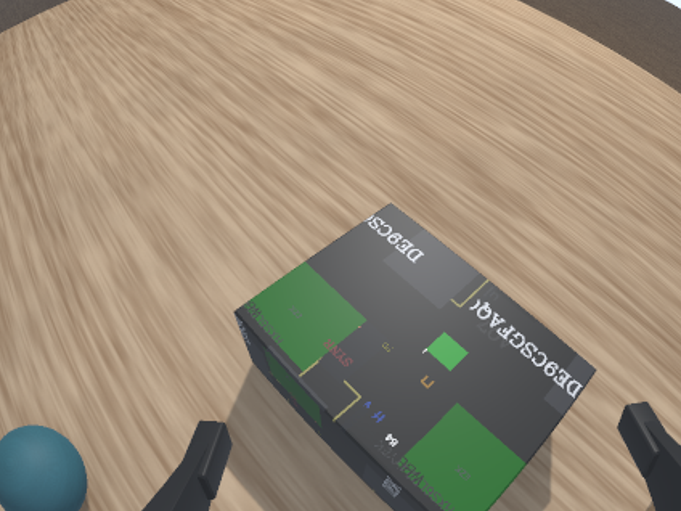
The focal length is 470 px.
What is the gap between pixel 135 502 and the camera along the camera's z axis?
15.2cm

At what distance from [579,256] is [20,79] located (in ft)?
1.567

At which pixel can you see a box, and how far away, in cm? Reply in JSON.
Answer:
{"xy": [413, 370], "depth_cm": 14.3}

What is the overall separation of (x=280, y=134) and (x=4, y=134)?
0.231 metres

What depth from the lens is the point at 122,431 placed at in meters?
0.169

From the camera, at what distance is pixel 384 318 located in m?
0.154

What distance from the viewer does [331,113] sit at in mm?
295

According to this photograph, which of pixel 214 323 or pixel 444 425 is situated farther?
pixel 214 323

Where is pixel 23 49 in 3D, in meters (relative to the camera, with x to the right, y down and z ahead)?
(-0.346, -0.221, 0.388)

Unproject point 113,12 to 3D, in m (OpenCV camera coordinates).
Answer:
(-0.254, -0.266, 0.423)

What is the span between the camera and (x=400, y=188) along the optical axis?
0.253m

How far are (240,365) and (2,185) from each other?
0.223m

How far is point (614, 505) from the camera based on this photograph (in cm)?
14.8

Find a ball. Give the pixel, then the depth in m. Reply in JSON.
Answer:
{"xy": [37, 476], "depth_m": 0.123}

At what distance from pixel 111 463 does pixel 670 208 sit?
34.6 centimetres

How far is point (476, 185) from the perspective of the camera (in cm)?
25.7

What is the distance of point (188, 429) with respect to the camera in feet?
0.563

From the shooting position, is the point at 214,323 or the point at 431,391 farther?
the point at 214,323
